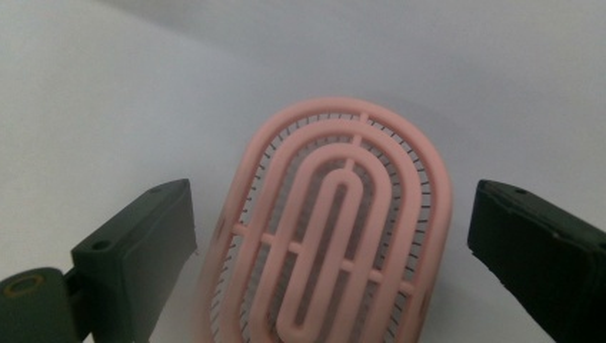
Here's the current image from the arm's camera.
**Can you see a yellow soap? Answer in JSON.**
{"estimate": false}

**At what distance from the camera does the pink brush seen at (x=336, y=236) appear? [centimeters] Answer in JSON.**
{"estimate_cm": 10.4}

